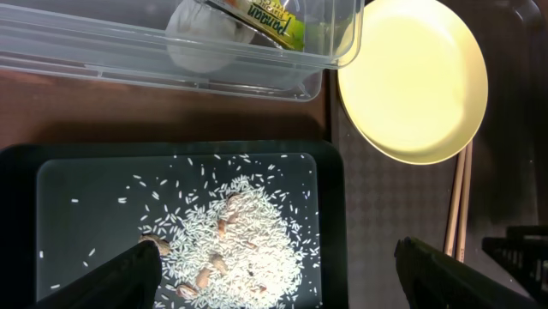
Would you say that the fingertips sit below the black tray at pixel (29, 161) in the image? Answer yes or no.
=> Yes.
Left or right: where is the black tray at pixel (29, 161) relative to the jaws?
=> left
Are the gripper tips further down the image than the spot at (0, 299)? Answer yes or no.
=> No.
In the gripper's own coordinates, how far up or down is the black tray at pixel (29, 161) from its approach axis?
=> 2.8 cm down.
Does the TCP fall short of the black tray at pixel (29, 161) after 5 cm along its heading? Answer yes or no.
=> Yes.
